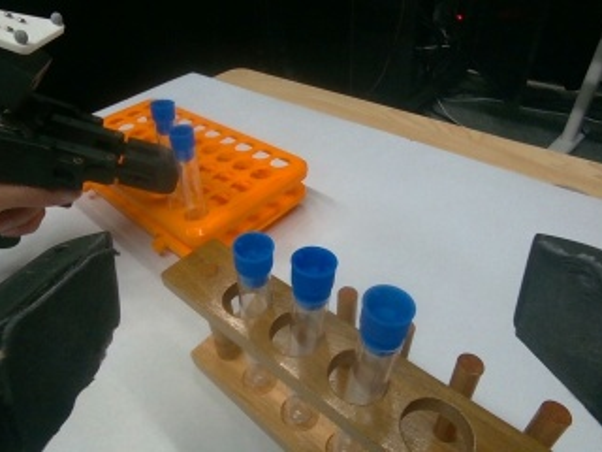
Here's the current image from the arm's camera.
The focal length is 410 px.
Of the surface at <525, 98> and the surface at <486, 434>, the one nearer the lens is the surface at <486, 434>.
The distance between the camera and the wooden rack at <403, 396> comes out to 14.7 centimeters.
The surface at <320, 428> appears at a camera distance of 20.8 centimeters.
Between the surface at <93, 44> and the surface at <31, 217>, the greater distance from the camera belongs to the surface at <93, 44>.
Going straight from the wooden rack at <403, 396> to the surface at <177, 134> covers 19.4 centimeters.
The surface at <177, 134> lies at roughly 25.1 centimeters from the camera.
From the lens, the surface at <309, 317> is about 15.3 centimeters away.
